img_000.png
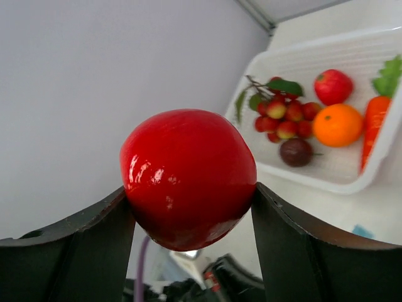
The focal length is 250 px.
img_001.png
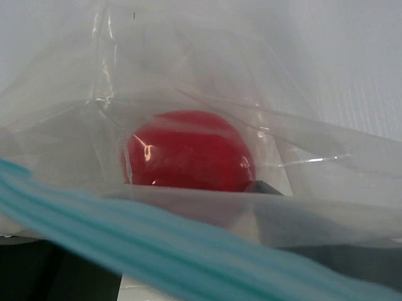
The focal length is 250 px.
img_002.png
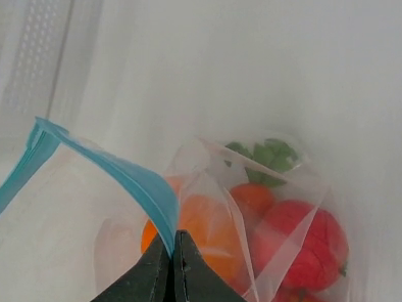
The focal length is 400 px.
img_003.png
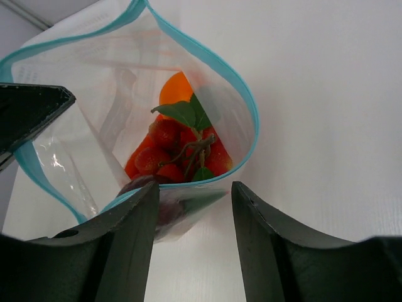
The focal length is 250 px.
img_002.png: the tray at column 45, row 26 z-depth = 45 centimetres.
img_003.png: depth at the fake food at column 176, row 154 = 27 centimetres.
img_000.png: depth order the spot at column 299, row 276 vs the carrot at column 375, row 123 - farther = The carrot at column 375, row 123.
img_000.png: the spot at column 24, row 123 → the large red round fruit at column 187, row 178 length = 58 centimetres.
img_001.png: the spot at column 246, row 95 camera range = 18 centimetres.
